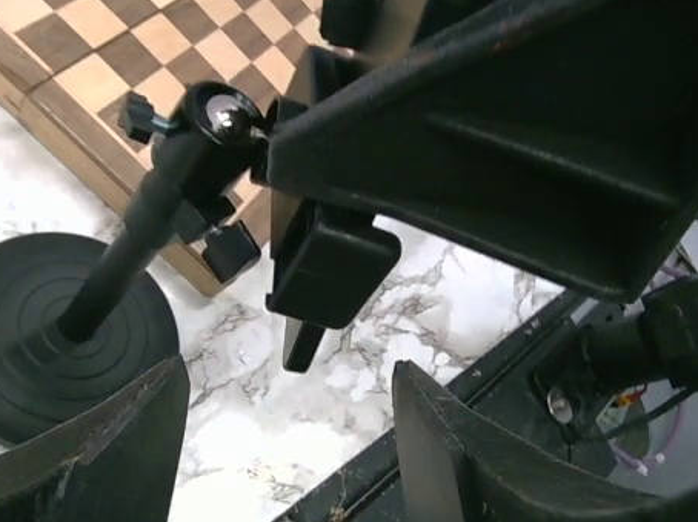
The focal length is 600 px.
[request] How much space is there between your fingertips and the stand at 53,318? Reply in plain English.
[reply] Distance from the fingertips to the stand at 53,318: 18.0 centimetres.
